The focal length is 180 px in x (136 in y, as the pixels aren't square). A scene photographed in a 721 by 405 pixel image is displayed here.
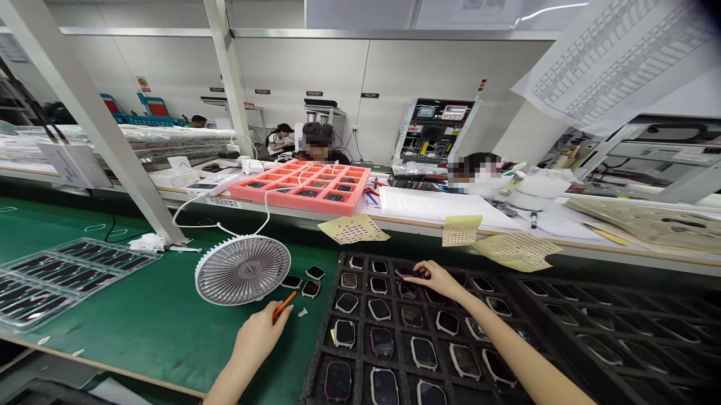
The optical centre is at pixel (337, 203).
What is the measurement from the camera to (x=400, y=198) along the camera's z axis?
50.2 centimetres

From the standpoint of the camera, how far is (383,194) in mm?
524

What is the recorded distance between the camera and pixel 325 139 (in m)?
0.966

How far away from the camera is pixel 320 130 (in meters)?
0.978

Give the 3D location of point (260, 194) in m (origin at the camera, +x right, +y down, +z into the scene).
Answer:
(-0.187, -0.029, 0.434)

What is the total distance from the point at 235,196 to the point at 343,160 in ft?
3.397

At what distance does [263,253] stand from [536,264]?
61.8cm

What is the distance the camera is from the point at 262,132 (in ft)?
10.760

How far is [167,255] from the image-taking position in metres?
0.530

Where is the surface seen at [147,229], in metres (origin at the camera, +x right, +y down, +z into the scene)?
(-0.638, 0.113, 0.599)

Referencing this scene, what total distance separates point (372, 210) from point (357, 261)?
22.1 cm

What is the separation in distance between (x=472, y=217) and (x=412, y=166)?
1.046 feet

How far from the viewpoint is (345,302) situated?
397 mm

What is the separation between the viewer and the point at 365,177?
57.0cm

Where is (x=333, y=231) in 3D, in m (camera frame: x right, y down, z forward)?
(-0.010, 0.094, 0.468)

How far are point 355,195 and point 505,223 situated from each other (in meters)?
0.348

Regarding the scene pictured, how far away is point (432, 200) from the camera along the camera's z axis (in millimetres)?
496
